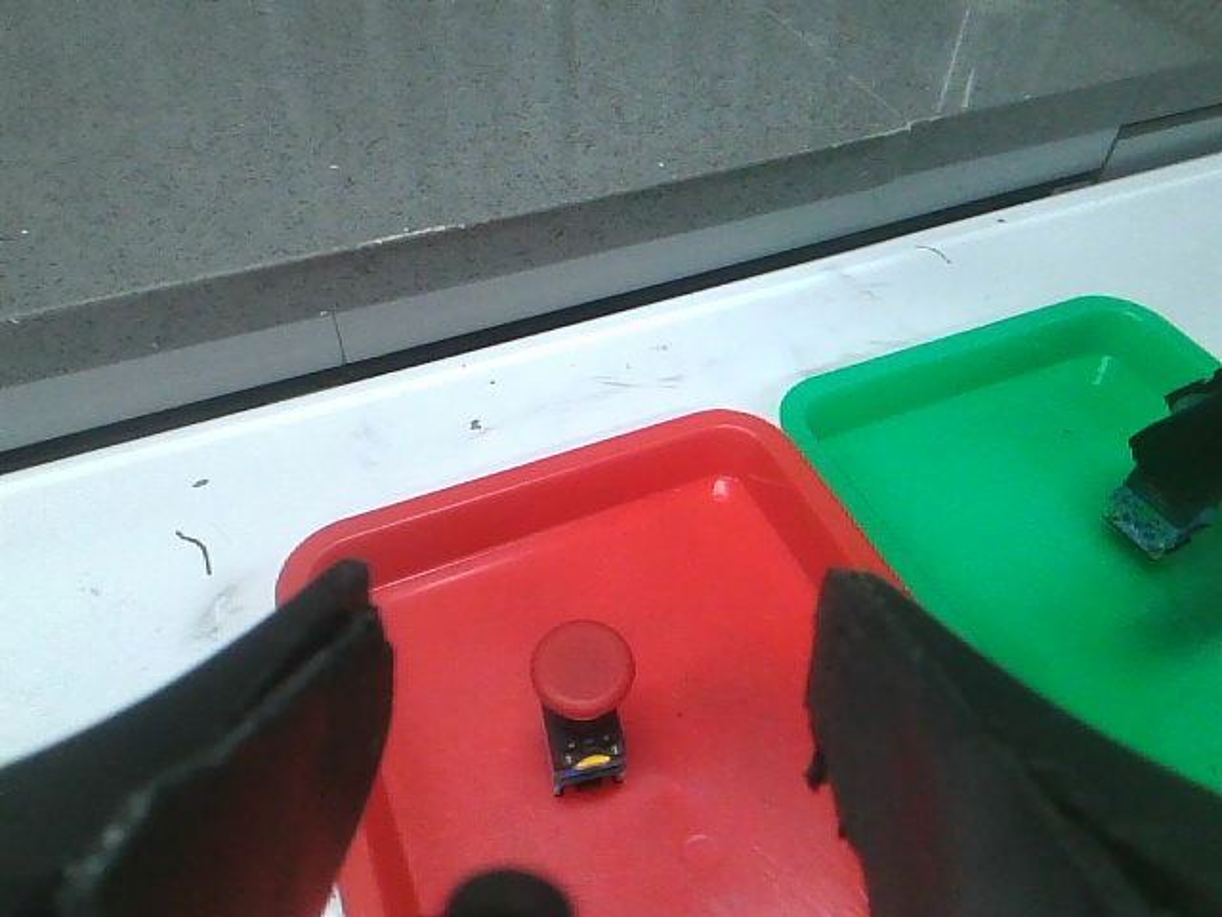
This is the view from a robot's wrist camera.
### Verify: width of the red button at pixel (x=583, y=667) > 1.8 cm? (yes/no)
Yes.

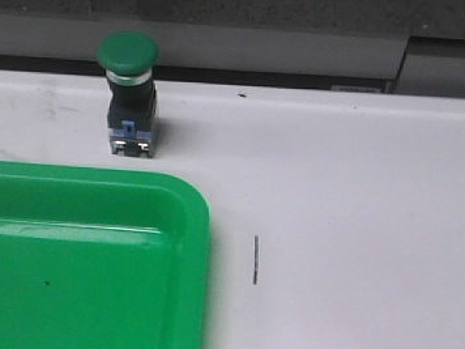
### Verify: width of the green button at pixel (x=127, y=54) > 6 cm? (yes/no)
No.

